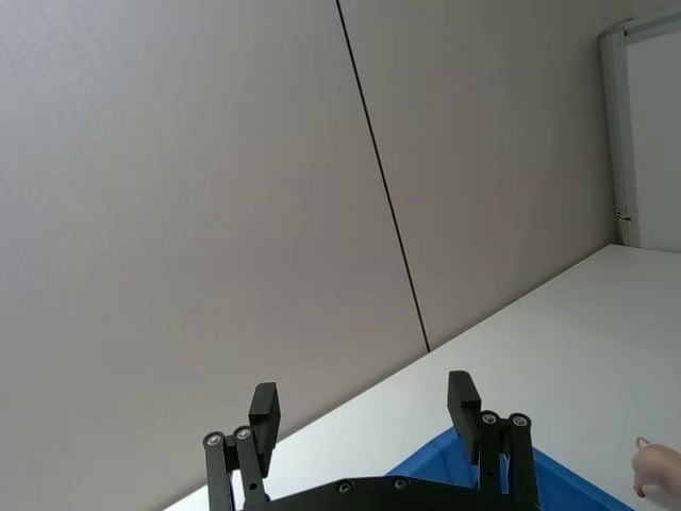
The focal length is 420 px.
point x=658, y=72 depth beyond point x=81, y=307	193 millimeters
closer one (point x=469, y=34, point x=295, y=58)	point x=295, y=58
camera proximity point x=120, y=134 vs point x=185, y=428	point x=120, y=134
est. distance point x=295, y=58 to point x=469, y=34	255 millimeters
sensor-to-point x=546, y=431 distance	424 millimeters
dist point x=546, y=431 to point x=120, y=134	517 millimeters
